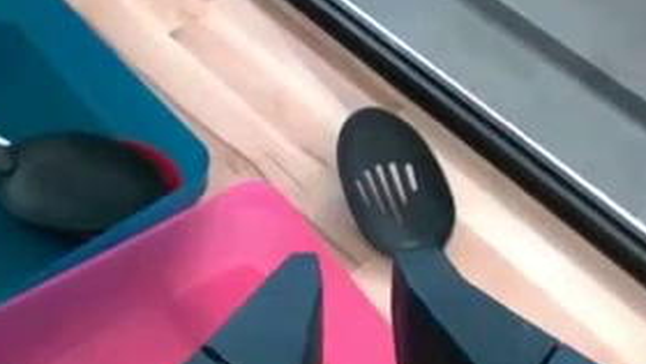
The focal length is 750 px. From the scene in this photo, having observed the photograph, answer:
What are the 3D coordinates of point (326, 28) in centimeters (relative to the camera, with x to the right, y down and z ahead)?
(0.2, -11.9, 58.1)

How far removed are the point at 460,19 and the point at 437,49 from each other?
140 millimetres

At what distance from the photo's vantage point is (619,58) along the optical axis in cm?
191.6

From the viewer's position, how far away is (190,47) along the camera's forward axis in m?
0.55

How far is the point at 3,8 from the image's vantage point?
1.740ft

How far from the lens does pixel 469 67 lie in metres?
1.82

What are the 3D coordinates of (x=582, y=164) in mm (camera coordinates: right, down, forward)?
(573, -40, 1679)

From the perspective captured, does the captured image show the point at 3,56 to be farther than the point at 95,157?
Yes

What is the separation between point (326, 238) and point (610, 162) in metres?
1.38

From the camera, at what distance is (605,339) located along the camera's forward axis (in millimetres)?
455

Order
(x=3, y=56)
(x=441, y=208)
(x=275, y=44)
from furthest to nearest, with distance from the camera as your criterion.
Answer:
1. (x=275, y=44)
2. (x=3, y=56)
3. (x=441, y=208)

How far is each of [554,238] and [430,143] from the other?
0.10m

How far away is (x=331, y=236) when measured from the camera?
18.64 inches

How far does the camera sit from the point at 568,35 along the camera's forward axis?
1.94 metres

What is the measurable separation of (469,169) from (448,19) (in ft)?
4.84

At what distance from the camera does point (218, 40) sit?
56.1 centimetres

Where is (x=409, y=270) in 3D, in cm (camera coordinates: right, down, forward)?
(1.1, 1.2, 10.0)

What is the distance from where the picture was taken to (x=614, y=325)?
46.1 centimetres

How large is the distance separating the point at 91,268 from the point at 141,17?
10.27 inches

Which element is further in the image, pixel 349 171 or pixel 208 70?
pixel 208 70

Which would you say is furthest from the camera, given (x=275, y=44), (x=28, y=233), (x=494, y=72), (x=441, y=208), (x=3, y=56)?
(x=494, y=72)

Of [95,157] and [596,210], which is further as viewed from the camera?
[596,210]

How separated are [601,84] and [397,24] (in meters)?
0.52
